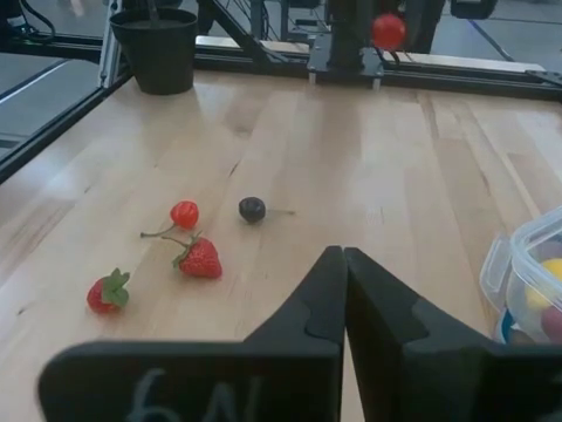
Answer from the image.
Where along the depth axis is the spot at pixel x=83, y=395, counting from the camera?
approximately 3.6 cm
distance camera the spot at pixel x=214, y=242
approximately 35.4 cm
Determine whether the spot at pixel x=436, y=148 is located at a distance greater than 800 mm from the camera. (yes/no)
no
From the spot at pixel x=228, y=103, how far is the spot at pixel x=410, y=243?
approximately 36.3 cm
